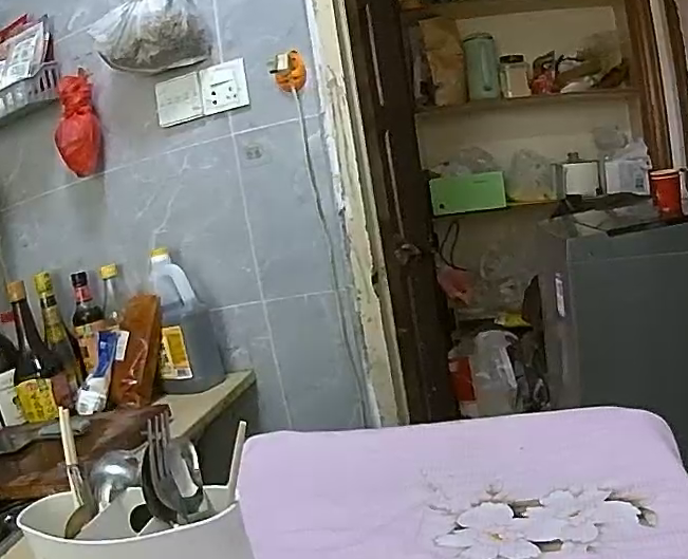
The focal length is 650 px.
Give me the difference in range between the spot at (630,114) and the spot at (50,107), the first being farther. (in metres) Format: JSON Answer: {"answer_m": 0.96}
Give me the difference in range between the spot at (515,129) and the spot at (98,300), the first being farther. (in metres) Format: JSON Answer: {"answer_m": 1.08}
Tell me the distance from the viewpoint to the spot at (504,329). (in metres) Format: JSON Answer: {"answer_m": 2.07}
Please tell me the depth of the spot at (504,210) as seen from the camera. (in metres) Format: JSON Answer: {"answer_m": 2.20}
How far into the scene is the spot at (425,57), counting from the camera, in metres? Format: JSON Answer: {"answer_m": 2.21}
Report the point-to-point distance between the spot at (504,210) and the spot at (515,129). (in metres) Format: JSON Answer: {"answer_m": 0.32}
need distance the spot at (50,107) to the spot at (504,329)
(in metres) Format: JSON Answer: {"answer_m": 1.51}
